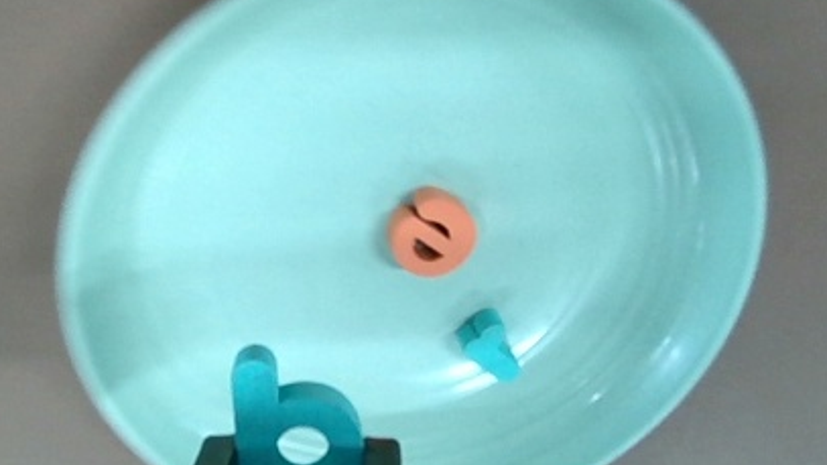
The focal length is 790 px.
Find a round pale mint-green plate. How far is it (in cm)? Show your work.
Location: (506, 70)
Edges: (76, 169), (755, 261)
Size in the image = sqrt((755 - 76)^2 + (261 - 169)^2) = 685 px
Real size: about 19.1 cm
Distance from the camera = focal length * real size / size in the image = 790 * 19.1 / 685 = 22.0 cm
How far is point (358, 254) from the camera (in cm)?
23.8
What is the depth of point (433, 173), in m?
0.23
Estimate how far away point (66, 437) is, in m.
0.27
